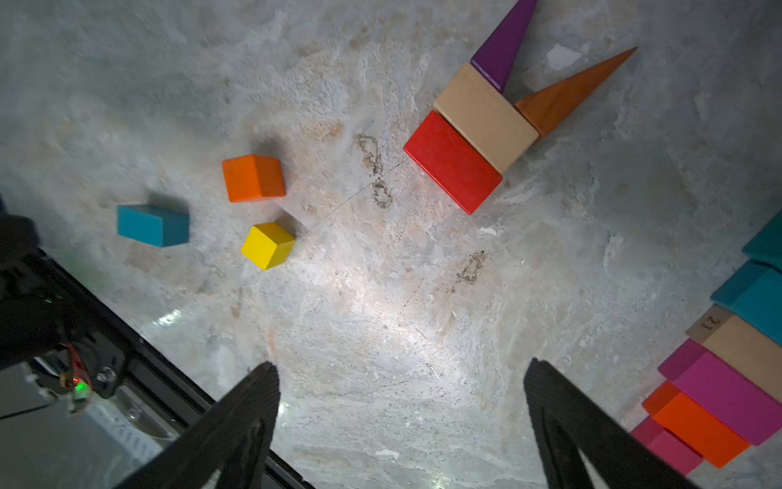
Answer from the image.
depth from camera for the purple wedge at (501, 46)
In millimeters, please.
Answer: It's roughly 160 millimeters from the lens.
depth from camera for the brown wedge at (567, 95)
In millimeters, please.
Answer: It's roughly 155 millimeters from the lens.
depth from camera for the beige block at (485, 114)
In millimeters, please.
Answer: It's roughly 161 millimeters from the lens.
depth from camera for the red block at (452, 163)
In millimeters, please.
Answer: It's roughly 167 millimeters from the lens.
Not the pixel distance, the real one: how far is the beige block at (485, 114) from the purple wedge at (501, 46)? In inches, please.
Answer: Around 1.5 inches, point to point.
